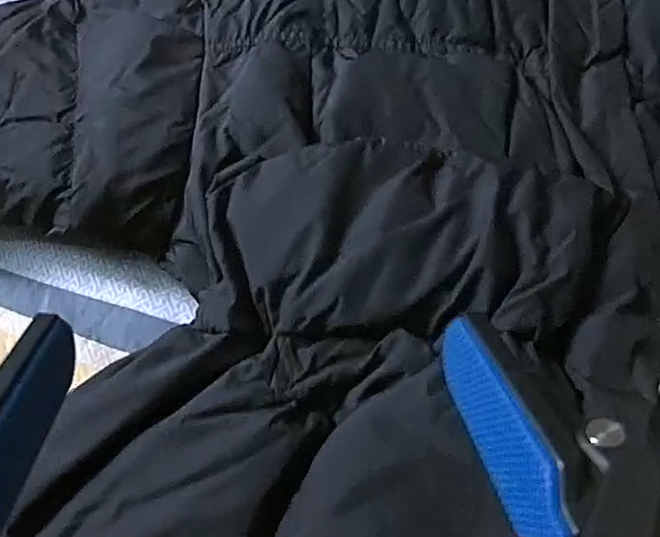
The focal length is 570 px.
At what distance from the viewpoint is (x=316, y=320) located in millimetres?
231

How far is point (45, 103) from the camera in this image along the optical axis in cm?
29.1

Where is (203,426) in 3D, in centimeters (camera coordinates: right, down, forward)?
(-4.8, 6.4, 21.6)

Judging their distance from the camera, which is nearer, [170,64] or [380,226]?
[380,226]

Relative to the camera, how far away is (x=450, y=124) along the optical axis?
0.281m

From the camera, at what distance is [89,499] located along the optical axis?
20.8 centimetres

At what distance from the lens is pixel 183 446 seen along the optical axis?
212 mm

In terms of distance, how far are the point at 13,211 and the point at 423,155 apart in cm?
21.6

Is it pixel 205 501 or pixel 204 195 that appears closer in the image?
pixel 205 501

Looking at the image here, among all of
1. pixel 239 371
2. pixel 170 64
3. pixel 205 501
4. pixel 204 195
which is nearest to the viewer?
pixel 205 501

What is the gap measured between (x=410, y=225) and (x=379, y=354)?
0.182 ft

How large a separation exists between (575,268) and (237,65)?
0.686 feet

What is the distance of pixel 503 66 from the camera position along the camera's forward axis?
0.302 metres

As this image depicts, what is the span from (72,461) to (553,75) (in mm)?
318

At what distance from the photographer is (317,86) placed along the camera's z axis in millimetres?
293

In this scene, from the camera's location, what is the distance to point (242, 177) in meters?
0.263

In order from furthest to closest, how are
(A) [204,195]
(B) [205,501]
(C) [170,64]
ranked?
(C) [170,64] → (A) [204,195] → (B) [205,501]

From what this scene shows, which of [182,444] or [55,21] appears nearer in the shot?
[182,444]

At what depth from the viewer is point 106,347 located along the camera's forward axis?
0.903 feet

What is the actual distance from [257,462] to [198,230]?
11.6cm

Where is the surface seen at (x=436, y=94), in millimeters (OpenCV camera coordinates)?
(58, -91, 288)

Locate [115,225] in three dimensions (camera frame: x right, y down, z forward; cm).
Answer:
(-11.0, -2.0, 27.5)

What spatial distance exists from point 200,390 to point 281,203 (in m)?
0.088
